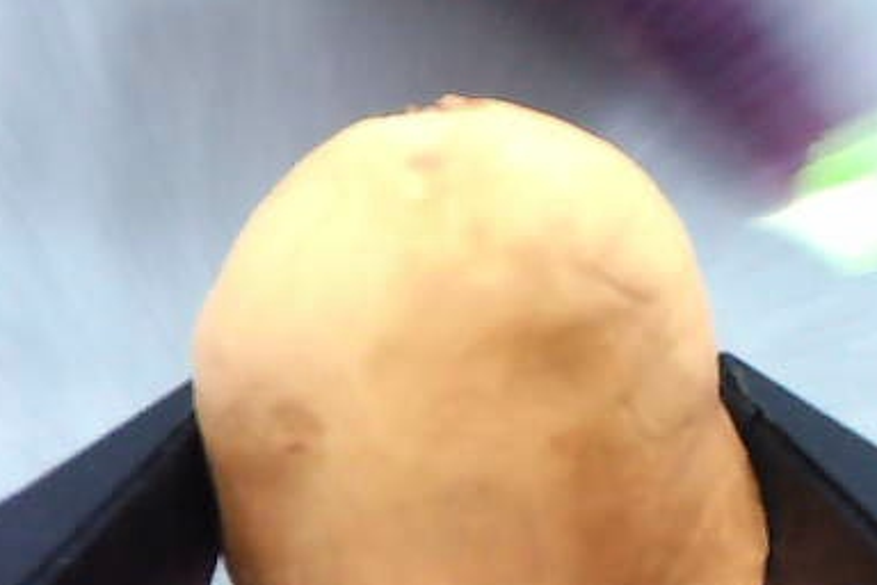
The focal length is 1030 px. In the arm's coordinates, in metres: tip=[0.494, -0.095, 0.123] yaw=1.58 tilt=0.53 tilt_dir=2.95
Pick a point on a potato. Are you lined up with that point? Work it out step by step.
Potato: pixel (473, 410)
Spot straight below the gripper: (475, 392)
Offset right in the image ~ -0.005 m
Offset up in the image ~ 0.000 m
Image right, in the arm's axes = (cos(yaw), sin(yaw)) = (cos(1.58), sin(1.58)) = (-0.009, 1.000)
Image up, in the arm's axes = (-sin(yaw), cos(yaw)) = (-1.000, -0.009)
Move = offset right * image right + offset up * image up = -0.005 * (-0.009, 1.000) + 0.000 * (-1.000, -0.009) = (0.000, -0.005) m
Target = tip + move = (0.494, -0.095) + (0.000, -0.005) = (0.494, -0.100) m
Distance to move = sqrt(0.000**2 + (-0.005)**2) = 0.005 m
Lined up (within 0.02 m)? 0.005 < 0.02, so yes
